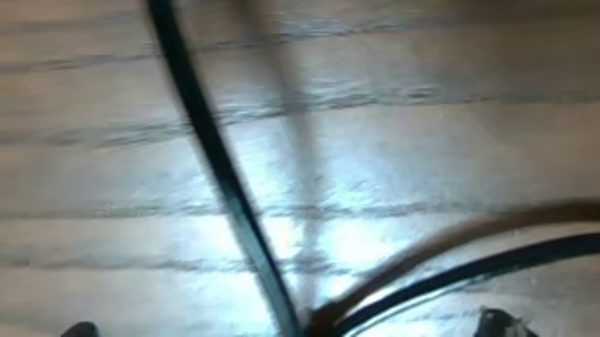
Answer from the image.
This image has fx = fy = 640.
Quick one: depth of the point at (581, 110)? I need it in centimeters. ~12.3 centimeters.
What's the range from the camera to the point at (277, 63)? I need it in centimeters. ~12.1 centimeters.
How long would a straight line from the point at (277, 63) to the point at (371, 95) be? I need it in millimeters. ~19 millimeters.
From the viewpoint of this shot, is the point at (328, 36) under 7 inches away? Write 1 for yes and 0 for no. 1
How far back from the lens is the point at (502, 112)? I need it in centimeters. ~12.4 centimeters.
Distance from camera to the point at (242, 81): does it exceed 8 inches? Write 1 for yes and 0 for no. 0
